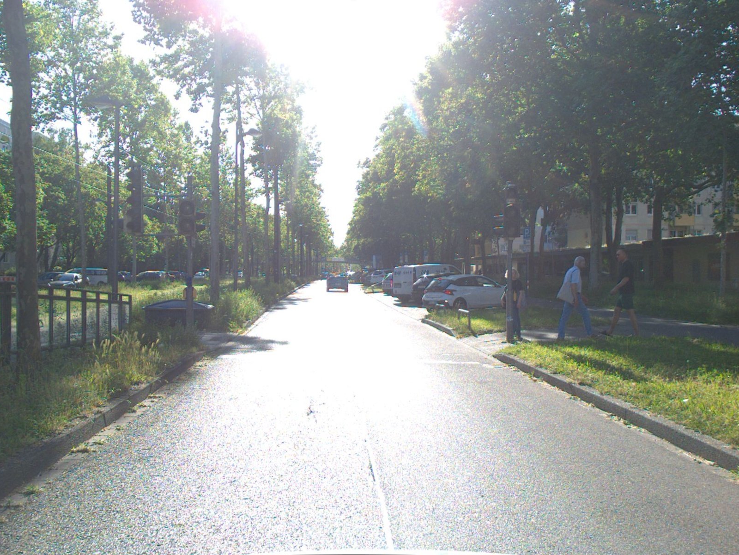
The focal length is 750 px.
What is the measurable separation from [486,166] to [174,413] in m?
34.2

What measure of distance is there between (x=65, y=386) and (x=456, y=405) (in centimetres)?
439

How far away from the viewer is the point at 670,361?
11116 millimetres

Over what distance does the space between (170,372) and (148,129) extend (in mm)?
47890

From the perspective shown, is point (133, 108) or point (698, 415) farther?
point (133, 108)

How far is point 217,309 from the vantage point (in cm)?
2003

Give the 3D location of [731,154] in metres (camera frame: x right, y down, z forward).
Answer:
(14.11, -4.58, 29.42)

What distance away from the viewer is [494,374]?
11.9 metres

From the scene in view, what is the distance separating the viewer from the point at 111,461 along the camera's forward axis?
19.7ft

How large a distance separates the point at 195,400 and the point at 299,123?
2409 inches

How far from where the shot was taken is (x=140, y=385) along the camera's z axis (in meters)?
8.96

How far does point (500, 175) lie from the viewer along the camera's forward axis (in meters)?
39.8

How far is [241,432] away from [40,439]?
1864 mm

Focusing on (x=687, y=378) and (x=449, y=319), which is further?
(x=449, y=319)

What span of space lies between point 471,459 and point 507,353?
25.7ft

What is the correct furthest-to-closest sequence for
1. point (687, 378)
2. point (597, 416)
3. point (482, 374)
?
point (482, 374), point (687, 378), point (597, 416)

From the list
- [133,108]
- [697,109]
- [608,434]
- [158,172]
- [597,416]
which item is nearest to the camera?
[608,434]

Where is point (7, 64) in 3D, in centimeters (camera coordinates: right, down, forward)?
(-380, -213, 772)

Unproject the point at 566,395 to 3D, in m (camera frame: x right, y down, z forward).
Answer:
(2.57, 1.46, 9.84)

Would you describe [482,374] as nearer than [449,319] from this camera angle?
Yes

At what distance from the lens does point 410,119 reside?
50.0 metres

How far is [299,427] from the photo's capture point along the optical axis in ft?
24.2

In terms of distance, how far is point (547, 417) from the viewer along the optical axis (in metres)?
8.37
